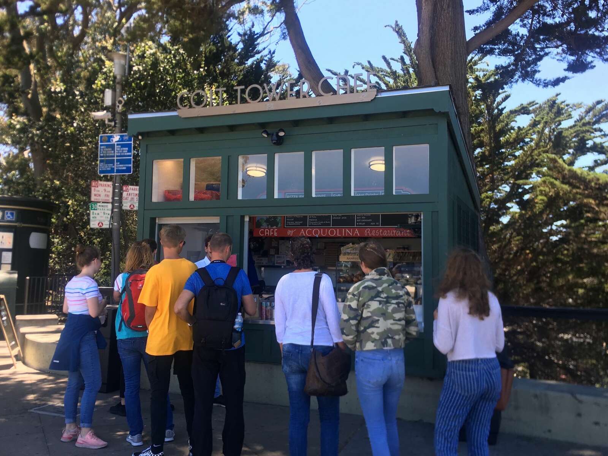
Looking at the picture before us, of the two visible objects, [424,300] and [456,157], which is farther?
[456,157]

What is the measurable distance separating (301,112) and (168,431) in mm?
3496

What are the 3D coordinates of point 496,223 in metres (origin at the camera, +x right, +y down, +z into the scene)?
(5.83, -0.14, 15.76)

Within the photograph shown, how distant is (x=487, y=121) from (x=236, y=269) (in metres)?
13.6

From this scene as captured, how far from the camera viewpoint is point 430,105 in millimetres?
5231

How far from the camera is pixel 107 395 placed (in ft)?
20.1

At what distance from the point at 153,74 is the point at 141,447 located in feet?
39.8

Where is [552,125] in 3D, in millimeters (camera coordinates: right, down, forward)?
(7251, -3001, 15159)

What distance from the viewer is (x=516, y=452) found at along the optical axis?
177 inches

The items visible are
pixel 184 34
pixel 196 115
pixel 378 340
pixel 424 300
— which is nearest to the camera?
pixel 378 340

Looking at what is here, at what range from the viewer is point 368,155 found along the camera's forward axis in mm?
5728

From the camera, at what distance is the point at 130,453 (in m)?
4.36

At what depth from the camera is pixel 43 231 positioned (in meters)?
11.2

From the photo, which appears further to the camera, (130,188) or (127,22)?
(127,22)

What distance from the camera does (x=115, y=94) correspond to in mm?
13663

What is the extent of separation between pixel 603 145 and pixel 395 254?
1047 centimetres

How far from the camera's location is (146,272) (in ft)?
14.6

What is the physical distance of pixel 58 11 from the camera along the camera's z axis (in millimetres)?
14160

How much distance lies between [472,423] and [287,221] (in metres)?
3.93

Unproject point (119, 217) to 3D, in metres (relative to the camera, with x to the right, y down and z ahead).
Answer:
(-3.26, -0.18, 9.20)

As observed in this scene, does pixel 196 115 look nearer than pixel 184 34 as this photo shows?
Yes

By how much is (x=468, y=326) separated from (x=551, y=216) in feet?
39.3

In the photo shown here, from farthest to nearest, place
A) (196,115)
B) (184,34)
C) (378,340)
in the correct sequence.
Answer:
(184,34) → (196,115) → (378,340)
